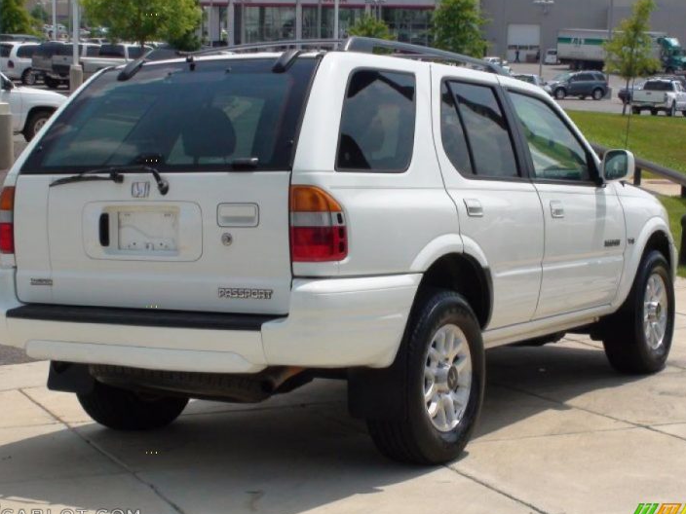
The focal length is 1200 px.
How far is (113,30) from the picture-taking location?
57638 millimetres

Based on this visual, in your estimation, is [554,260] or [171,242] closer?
[171,242]

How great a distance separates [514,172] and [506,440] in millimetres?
1473

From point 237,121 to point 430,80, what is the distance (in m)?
1.16

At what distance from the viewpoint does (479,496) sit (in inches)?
211

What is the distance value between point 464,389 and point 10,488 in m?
2.22

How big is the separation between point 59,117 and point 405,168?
1750 mm

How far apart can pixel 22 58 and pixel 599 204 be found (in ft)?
157

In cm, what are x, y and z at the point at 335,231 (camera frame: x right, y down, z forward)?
(-3, -11, 514)

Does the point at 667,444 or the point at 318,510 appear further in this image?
the point at 667,444

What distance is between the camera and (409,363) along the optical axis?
5.46 m

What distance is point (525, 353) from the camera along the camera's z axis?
8.99m

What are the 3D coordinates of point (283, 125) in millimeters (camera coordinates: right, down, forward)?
(-265, -583, 5312)

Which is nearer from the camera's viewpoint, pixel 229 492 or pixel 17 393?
pixel 229 492

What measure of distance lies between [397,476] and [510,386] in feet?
7.42

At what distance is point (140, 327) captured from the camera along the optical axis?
17.5 feet

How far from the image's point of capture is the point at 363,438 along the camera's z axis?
6.42 meters

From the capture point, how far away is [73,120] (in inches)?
233

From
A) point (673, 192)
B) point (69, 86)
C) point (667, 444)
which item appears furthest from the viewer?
point (69, 86)

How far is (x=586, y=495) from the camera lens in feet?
17.8

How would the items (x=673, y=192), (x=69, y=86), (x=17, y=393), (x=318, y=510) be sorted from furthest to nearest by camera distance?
(x=69, y=86), (x=673, y=192), (x=17, y=393), (x=318, y=510)

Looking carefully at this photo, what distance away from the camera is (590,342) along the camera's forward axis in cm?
942

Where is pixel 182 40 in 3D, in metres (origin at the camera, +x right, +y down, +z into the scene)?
(-8.94, -12.10, 67.11)
